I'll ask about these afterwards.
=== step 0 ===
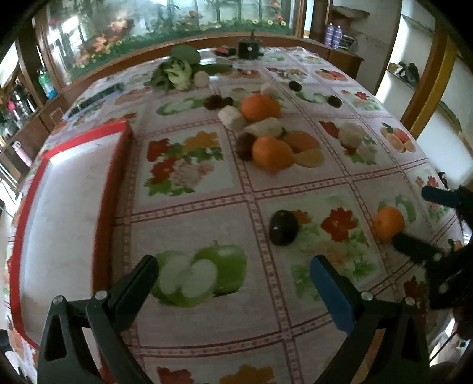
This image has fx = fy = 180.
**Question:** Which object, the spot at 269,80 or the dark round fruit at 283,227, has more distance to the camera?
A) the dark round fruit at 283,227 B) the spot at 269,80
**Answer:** B

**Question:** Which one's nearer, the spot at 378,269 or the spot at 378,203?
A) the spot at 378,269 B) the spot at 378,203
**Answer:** A

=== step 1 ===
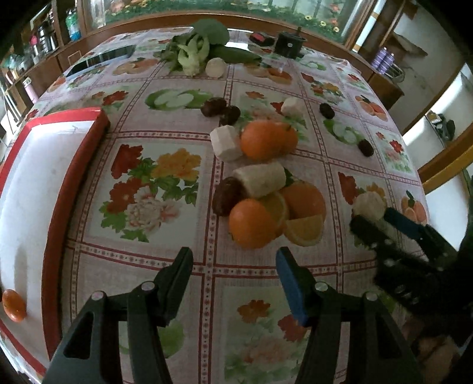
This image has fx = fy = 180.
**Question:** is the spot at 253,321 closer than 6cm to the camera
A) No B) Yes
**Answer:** A

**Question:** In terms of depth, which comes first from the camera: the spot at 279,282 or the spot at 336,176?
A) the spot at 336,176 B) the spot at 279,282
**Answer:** B

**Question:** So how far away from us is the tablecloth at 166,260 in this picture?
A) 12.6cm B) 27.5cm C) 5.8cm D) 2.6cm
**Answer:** A

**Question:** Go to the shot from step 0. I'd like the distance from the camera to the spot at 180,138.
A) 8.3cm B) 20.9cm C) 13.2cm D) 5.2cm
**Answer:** B

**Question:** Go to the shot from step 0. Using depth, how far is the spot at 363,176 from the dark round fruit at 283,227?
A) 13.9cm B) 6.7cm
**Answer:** A

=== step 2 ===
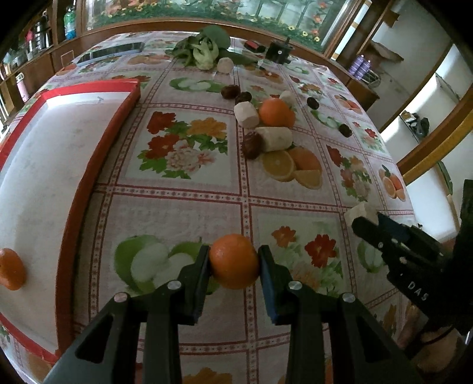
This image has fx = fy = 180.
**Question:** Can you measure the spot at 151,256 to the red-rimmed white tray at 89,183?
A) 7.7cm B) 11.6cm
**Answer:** A

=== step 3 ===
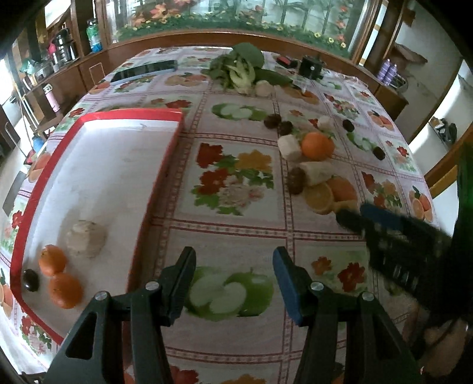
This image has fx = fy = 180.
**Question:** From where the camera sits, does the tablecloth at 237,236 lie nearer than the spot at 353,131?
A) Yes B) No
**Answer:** A

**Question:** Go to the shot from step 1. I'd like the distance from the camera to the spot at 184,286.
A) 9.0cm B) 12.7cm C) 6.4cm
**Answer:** A

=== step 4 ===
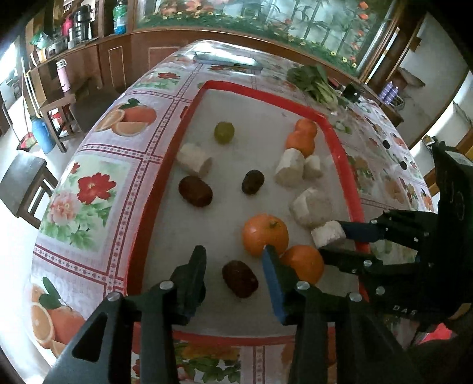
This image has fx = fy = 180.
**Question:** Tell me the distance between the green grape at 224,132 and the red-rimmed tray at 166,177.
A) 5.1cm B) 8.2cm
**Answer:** B

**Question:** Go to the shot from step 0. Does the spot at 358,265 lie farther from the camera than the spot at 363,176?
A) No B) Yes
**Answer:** A

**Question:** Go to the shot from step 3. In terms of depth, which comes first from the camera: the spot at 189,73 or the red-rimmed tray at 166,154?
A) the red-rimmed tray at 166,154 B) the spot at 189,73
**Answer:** A

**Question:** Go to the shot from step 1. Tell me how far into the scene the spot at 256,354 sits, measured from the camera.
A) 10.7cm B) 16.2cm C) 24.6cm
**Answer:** A

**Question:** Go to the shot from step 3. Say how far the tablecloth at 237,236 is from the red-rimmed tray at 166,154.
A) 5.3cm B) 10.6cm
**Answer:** B

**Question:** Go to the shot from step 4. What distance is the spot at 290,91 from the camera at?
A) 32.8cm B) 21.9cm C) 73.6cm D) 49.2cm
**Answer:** A

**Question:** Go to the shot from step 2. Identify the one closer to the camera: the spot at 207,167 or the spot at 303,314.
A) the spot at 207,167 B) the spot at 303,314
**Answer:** B

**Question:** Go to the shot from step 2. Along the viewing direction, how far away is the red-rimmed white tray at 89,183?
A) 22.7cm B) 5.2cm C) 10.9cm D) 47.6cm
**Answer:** C

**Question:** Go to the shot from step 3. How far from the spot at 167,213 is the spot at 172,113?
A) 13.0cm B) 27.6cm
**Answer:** A

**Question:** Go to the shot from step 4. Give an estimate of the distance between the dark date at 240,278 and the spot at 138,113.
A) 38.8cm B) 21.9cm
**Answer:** B

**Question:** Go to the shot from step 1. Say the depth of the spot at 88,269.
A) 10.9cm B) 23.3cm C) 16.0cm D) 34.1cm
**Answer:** A

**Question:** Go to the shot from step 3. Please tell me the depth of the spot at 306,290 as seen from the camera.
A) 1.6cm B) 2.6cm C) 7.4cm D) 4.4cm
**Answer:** C

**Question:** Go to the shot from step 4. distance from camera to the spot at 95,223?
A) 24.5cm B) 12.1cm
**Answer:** B

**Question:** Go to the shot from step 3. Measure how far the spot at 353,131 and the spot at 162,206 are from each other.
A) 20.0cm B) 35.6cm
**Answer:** B

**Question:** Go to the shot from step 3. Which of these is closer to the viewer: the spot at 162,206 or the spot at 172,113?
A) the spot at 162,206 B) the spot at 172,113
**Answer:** A

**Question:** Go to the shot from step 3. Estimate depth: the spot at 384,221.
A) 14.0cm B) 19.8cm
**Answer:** A

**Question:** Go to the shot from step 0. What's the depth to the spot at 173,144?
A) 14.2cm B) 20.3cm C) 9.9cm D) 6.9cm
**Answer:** B

